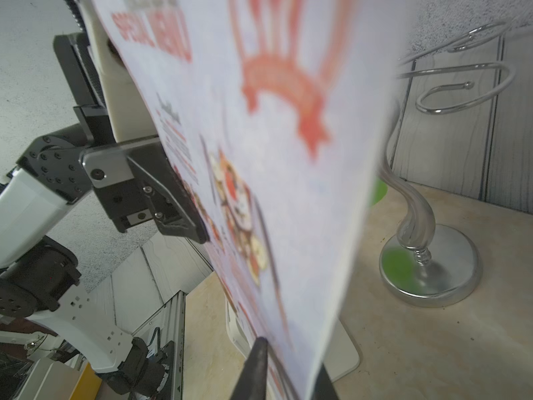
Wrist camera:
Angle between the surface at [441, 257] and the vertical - 88 deg
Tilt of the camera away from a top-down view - 66 deg
